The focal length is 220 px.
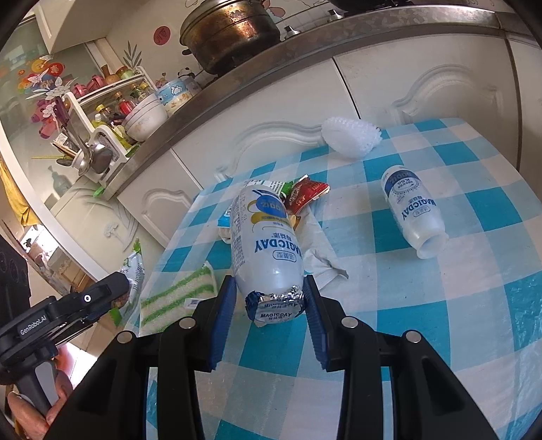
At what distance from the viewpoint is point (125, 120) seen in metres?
0.437

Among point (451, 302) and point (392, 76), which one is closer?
point (451, 302)

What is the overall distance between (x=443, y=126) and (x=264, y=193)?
1.126 ft

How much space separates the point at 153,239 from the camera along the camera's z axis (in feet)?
2.859

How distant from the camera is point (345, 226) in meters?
0.221

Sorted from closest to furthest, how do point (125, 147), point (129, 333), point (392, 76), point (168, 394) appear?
1. point (168, 394)
2. point (129, 333)
3. point (392, 76)
4. point (125, 147)

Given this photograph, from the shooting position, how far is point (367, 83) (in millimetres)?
291

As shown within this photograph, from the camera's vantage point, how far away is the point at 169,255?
375 mm

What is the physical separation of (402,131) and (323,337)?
1.192 ft

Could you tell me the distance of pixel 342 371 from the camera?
11.8cm

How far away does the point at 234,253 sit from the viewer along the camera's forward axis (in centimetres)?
12.2

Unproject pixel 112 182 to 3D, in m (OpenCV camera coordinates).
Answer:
(-0.539, -0.132, 0.587)

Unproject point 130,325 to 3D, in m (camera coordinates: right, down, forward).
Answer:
(-0.238, 0.175, 0.276)

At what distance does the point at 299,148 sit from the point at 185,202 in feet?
1.215

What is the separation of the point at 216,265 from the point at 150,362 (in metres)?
0.223

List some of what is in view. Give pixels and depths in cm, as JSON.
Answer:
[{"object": "white spiky scrubber", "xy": [351, 137], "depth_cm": 27.7}, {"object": "white Magicday bottle", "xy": [265, 248], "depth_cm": 11.2}]

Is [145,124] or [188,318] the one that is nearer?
[188,318]

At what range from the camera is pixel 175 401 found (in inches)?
1.55
